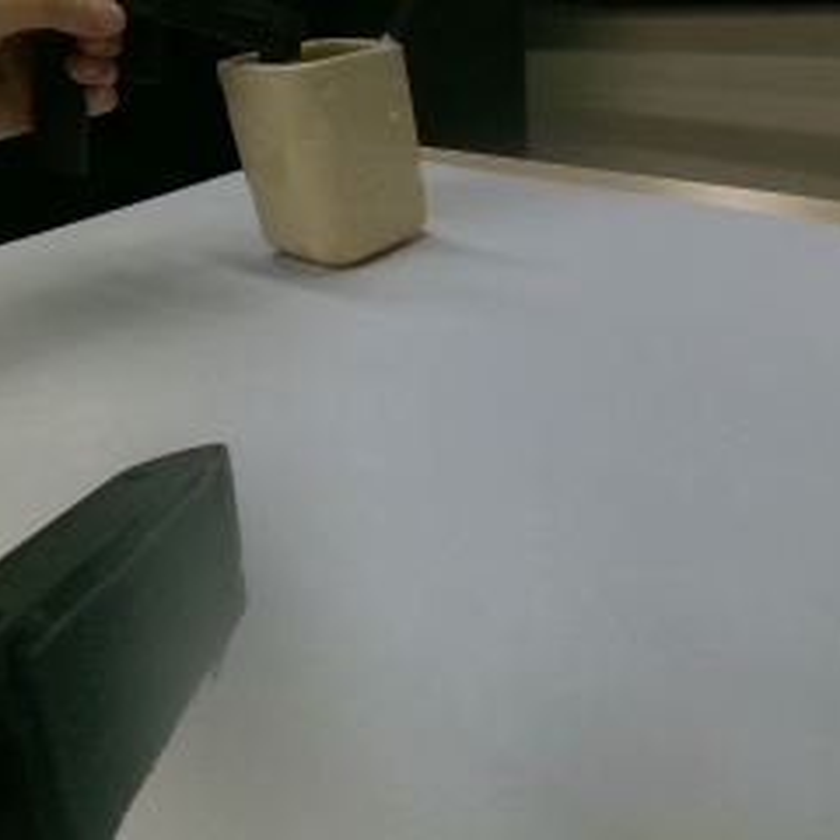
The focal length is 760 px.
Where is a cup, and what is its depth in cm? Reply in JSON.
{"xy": [320, 110], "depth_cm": 38.5}
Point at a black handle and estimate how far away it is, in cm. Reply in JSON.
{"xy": [57, 92], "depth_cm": 36.9}
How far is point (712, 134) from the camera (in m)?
1.525
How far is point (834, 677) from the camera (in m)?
0.181
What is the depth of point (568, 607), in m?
0.206
